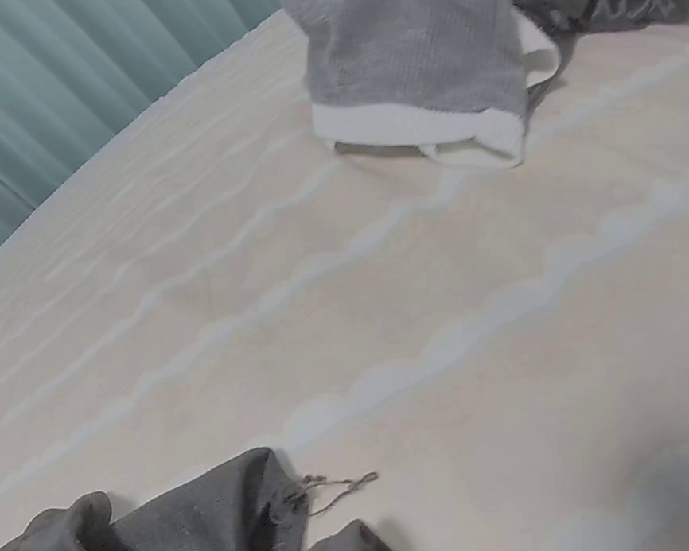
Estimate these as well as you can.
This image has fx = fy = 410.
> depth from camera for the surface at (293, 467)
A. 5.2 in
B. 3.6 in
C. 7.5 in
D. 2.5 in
A
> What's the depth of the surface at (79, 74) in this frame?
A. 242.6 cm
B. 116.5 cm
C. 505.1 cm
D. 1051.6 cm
B
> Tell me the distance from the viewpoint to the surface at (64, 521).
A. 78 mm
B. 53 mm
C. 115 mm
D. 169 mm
C
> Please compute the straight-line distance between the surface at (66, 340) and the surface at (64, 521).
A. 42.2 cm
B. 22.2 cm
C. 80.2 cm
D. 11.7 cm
B
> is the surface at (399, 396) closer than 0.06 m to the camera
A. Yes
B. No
B
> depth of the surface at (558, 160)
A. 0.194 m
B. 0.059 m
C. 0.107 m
A
